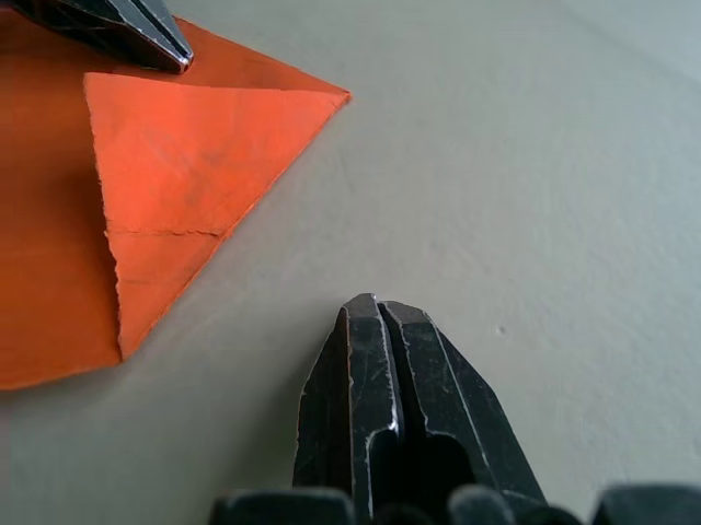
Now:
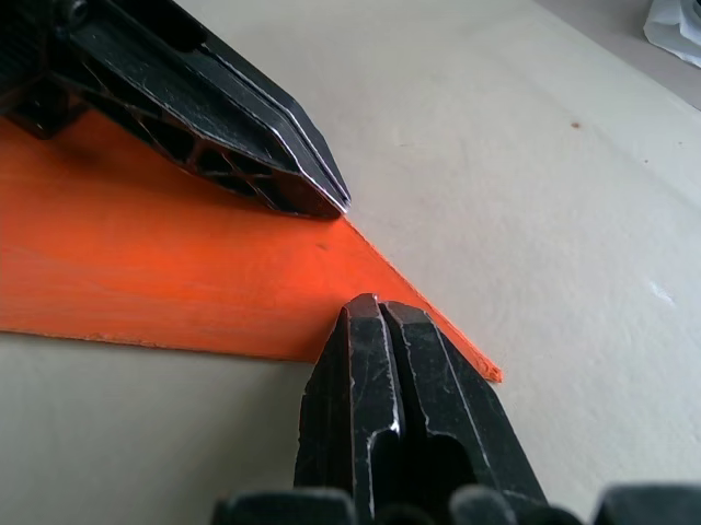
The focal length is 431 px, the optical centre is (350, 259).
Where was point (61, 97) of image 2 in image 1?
out of view
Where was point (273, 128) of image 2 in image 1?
out of view
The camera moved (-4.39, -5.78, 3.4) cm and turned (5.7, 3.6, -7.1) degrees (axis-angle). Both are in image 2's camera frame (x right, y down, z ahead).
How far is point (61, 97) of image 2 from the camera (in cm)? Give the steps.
Match in image 1: out of view, so can't triangulate
Depth ≈ 11.2 cm
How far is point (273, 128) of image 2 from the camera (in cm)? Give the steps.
Match in image 1: out of view, so can't triangulate
Depth ≈ 10.0 cm
